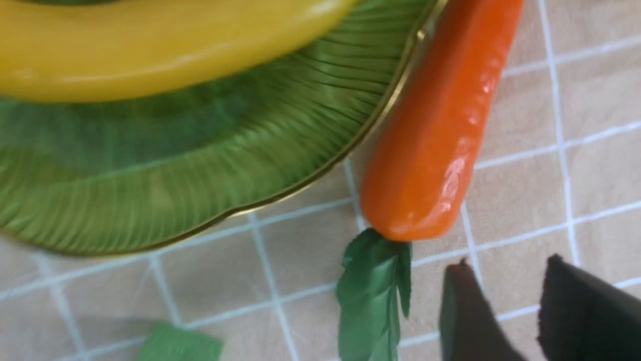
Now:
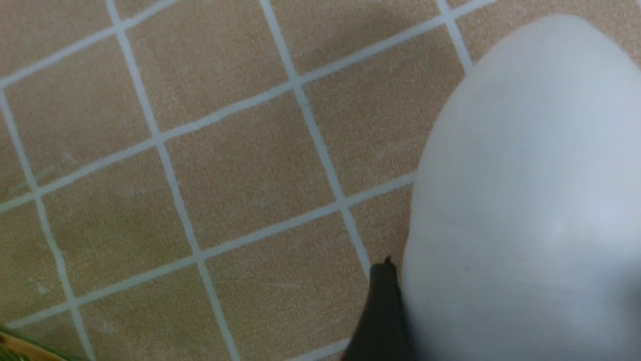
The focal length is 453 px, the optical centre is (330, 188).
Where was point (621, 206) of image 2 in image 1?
out of view
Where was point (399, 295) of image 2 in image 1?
on the gripper
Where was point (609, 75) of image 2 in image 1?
out of view
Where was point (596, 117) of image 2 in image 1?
out of view
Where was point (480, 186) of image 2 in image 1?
out of view
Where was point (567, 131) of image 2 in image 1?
out of view
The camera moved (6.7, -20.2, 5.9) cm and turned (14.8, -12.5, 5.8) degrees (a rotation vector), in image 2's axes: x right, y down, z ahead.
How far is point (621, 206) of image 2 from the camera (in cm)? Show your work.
In image 1: out of view, so can't triangulate
Depth by eye ≈ 7.8 cm
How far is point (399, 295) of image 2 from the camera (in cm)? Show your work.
In image 1: it moves with the camera, so can't triangulate
Depth by eye ≈ 9.5 cm
